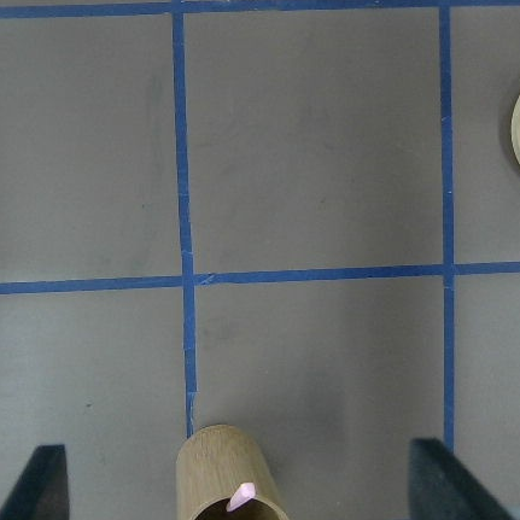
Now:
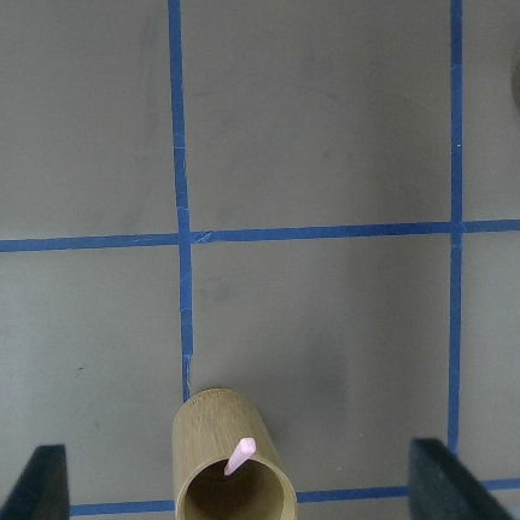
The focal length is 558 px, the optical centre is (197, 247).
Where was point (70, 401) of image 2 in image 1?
[78, 437]
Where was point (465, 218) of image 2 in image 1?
[456, 261]
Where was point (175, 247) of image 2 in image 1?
[179, 289]
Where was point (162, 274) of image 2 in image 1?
[167, 315]
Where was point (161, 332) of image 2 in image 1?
[165, 370]
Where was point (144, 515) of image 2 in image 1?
out of view
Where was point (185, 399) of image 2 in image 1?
[188, 436]
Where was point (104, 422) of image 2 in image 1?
[110, 458]
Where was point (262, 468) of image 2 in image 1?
[262, 506]
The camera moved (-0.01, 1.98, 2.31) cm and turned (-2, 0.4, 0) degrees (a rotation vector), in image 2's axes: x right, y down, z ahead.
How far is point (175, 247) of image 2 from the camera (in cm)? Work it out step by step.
Match in image 1: (179, 289)
Lens distortion: small
Without the rotation = (179, 289) rotated by (2, -0.4, 0) degrees = (175, 269)
Shift in y = 269 - 247 = 22 px
Pixels from centre = 269 - 247 = 22 px
Depth = (focal length * move down - pixels from centre * move ahead) / shift = (558 * 1.98 - 22 * 2.31) / 22 = (1104.84 - 50.82) / 22 = 1054.02 / 22 = 47.9 cm
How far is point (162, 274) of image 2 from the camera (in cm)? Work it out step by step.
Match in image 1: (167, 315)
Lens distortion: small
Without the rotation = (167, 315) rotated by (2, -0.4, 0) degrees = (163, 295)
Shift in y = 295 - 274 = 21 px
Pixels from centre = 295 - 247 = 48 px
Depth = (focal length * move down - pixels from centre * move ahead) / shift = (558 * 1.98 - 48 * 2.31) / 21 = (1104.84 - 110.88) / 21 = 993.96 / 21 = 47.3 cm
